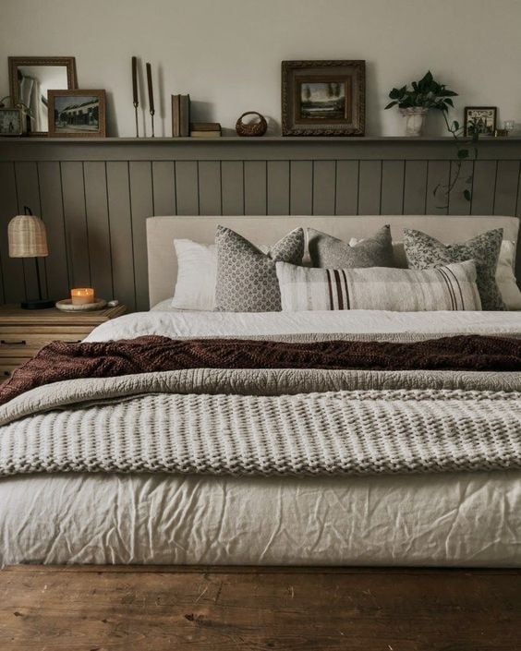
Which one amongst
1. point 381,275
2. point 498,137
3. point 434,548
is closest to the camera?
point 434,548

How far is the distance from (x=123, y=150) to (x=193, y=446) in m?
2.37

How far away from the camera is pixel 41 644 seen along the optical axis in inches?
32.7

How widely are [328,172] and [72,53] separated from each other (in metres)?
1.42

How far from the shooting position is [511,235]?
303 cm

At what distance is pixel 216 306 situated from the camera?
254cm

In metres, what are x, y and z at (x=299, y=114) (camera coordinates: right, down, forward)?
(0.20, -1.08, 3.05)

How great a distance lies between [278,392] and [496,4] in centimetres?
263

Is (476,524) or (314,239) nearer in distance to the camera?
(476,524)

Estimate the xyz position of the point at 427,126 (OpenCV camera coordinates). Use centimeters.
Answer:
(86, -103, 309)

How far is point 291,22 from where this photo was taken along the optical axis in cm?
298

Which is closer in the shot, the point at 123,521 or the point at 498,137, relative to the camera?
the point at 123,521

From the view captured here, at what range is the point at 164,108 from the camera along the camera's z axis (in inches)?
121

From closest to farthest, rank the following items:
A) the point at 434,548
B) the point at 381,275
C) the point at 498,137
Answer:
the point at 434,548
the point at 381,275
the point at 498,137

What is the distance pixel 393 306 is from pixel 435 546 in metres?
1.39

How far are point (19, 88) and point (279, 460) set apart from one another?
275 cm

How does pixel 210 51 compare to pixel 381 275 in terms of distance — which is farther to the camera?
pixel 210 51

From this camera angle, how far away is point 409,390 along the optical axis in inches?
51.7

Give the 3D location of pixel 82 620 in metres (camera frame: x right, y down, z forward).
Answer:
(-0.26, 0.43, 0.88)

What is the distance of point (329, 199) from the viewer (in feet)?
10.3

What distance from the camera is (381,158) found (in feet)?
10.2

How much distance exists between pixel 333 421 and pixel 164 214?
2255 millimetres

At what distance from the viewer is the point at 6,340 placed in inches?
111
